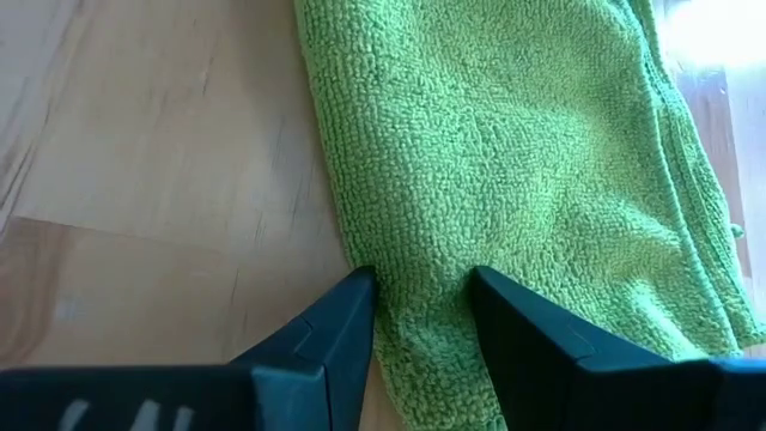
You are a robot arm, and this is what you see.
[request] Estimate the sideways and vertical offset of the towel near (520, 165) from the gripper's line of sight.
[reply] right: 1.3 inches, then up: 1.1 inches
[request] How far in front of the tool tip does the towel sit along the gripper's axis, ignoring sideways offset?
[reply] 1.2 inches
